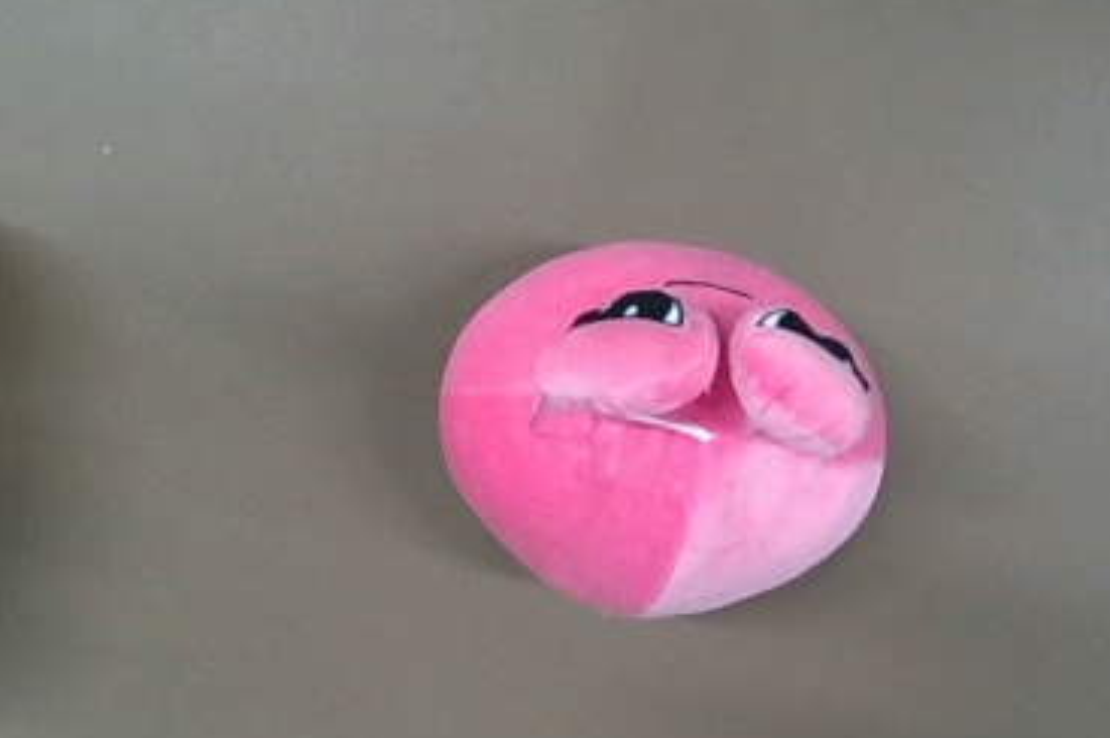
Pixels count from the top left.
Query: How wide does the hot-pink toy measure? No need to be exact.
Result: 7 inches
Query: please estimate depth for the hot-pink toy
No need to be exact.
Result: 16 inches
